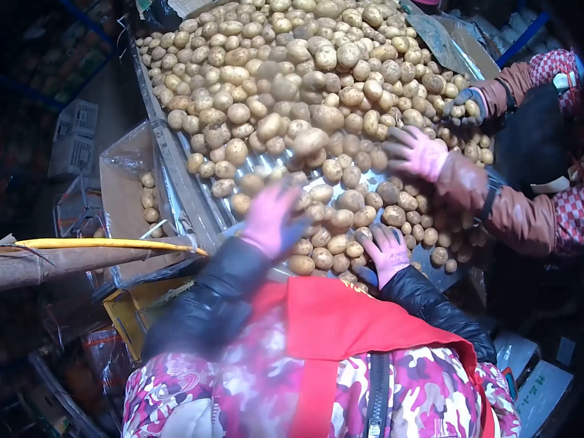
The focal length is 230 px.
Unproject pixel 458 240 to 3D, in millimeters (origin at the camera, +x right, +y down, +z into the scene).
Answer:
(462, 57, 495)

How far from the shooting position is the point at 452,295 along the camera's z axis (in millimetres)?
641

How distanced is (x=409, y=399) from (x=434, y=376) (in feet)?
0.10

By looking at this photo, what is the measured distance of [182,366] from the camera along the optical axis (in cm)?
19.6

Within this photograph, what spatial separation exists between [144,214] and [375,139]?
0.77m

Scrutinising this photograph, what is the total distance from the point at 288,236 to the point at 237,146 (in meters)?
0.23

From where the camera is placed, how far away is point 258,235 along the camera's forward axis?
385mm

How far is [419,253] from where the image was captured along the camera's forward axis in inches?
20.83

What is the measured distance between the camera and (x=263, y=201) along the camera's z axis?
1.327 ft

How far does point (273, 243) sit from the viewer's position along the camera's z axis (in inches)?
15.08

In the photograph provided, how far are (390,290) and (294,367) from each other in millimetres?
354

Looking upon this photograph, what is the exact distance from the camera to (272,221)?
38.4cm

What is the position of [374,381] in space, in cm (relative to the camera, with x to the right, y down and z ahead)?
(6.9, 13.0, 13.8)

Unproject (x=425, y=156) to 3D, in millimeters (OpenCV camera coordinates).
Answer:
(290, -136, 411)

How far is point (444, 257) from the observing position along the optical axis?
0.48 metres

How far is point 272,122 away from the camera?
451 millimetres
